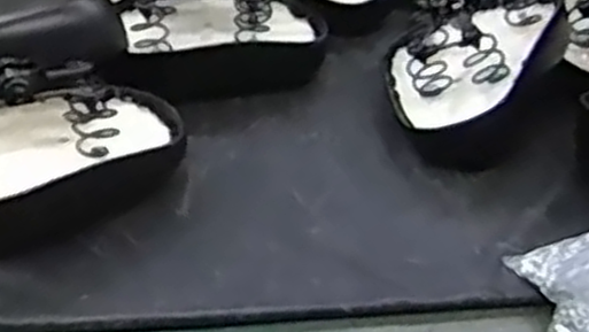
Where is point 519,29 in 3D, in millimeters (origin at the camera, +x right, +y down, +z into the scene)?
(261, -158, 1007)

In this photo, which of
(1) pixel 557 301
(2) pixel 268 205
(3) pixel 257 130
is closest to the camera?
(1) pixel 557 301

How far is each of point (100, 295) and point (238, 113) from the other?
329 mm

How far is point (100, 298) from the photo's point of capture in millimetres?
756

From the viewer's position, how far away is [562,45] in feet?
3.399

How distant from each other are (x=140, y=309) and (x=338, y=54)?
0.530m

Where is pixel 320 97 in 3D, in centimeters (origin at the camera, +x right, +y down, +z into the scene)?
(3.2, -8.3, 105.9)

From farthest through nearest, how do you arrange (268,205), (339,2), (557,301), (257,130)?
(339,2) → (257,130) → (268,205) → (557,301)

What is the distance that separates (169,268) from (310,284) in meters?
0.130

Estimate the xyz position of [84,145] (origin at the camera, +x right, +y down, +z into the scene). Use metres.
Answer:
(-0.197, -0.019, 0.833)

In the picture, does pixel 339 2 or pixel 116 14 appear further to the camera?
pixel 339 2

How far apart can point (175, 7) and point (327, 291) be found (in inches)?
20.24

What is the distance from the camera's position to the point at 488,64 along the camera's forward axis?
93.3 cm

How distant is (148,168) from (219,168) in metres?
0.079

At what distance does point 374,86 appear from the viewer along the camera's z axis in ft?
3.624

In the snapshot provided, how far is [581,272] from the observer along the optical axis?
713mm

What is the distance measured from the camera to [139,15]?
39.66 inches

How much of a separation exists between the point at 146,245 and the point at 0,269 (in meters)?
0.129

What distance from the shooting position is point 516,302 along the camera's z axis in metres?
0.762

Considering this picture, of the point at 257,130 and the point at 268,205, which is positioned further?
the point at 257,130

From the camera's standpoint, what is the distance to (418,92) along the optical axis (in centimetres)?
95.9

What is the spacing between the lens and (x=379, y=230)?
0.833 meters
